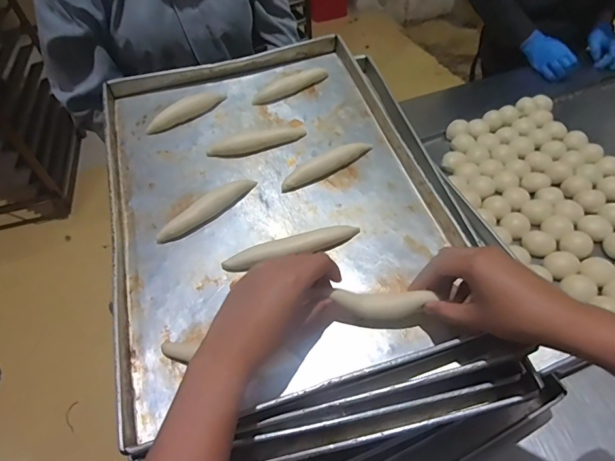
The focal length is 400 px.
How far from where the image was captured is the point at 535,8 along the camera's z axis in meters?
1.132

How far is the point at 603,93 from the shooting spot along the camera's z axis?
1036mm

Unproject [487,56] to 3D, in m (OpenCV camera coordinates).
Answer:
(0.577, -0.558, 1.298)

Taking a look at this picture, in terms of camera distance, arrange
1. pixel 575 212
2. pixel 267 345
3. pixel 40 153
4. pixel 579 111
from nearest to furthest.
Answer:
pixel 267 345, pixel 575 212, pixel 579 111, pixel 40 153

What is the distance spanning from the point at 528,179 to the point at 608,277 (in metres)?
0.237

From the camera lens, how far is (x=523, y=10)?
113.0 centimetres

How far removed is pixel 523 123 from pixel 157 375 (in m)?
0.909

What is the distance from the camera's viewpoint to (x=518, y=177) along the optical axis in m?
0.802

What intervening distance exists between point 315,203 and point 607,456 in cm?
48.0

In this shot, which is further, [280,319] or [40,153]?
[40,153]

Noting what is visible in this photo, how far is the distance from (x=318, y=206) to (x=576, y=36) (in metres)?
1.143

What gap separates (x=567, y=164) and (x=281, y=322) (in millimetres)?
757

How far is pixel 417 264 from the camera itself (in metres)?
0.462

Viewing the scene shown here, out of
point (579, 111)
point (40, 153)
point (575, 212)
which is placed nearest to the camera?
point (575, 212)

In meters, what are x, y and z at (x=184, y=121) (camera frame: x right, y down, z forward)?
(-0.183, -0.162, 0.601)

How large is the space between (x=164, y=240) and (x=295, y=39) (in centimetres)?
73.2

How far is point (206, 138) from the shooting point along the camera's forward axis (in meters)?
0.588

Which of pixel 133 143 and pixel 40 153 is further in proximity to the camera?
pixel 40 153

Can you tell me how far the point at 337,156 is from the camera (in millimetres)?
532

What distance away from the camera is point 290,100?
62.9 centimetres

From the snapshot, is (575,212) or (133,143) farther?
(575,212)

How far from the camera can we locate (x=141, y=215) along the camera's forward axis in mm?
508

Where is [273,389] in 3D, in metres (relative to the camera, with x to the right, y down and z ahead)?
(-0.032, 0.151, 0.383)
